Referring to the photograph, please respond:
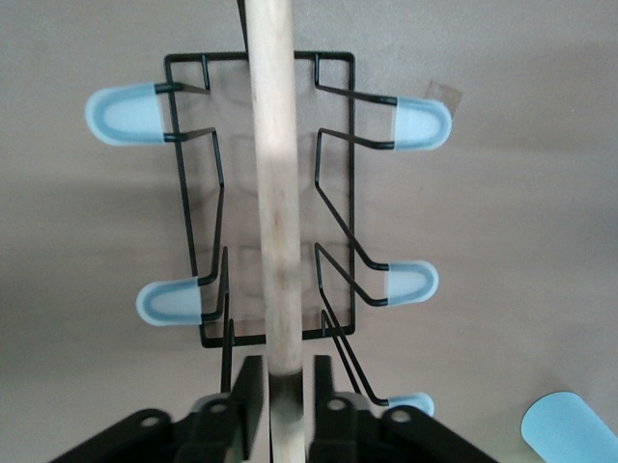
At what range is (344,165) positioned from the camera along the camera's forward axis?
11.72 inches

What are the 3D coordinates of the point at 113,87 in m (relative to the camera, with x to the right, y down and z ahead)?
(-0.140, -0.105, 0.261)

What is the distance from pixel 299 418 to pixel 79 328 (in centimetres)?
25.1

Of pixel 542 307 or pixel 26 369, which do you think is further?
pixel 542 307

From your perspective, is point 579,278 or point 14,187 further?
point 579,278

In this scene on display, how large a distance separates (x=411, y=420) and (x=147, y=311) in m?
0.105

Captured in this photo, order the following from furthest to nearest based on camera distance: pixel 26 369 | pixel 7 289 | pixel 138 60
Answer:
pixel 26 369 > pixel 7 289 > pixel 138 60

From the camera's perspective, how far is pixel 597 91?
0.307 m

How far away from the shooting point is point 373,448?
10.6cm

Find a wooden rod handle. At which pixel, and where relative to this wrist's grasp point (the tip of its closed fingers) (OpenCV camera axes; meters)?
[275, 193], offset (-0.001, -0.076, -0.046)

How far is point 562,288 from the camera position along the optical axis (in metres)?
0.360

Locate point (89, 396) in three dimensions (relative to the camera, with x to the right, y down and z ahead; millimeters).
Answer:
(-197, 143, 328)

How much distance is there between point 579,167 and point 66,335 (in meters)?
0.462

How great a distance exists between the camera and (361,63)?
27.7cm

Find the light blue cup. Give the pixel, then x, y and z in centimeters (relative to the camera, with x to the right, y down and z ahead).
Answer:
(570, 430), at (25.6, 19.3, 36.8)

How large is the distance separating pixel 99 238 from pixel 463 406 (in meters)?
0.380

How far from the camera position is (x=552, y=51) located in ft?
0.960

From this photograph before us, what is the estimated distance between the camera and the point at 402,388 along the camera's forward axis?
0.369 metres

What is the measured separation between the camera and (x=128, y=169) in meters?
0.278
